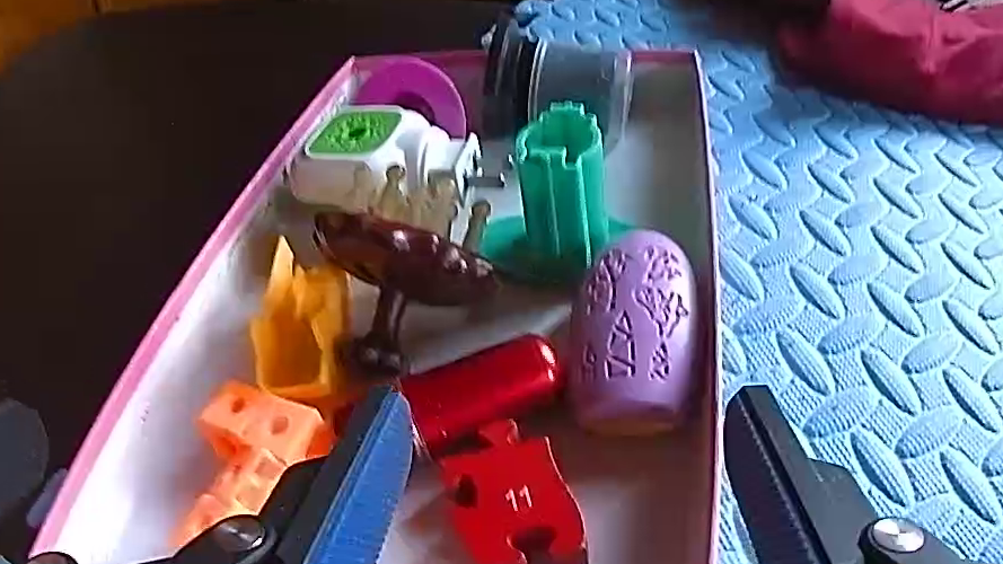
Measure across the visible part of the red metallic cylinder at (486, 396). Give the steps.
Actual span ~ 2.1 cm
Edges: (471, 354), (496, 421)
Span in the image = sqrt((496 - 471)**2 + (421 - 354)**2) = 72 px
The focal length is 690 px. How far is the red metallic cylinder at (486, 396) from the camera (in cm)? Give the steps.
Distance from the camera = focal length * actual span / span in the image = 690 * 2.1 / 72 = 20.1 cm
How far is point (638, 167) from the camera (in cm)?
31.2
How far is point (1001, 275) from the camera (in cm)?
24.5
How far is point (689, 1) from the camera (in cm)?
46.6
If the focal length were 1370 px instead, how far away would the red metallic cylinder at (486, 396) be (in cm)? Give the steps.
Distance from the camera = focal length * actual span / span in the image = 1370 * 2.1 / 72 = 40.0 cm
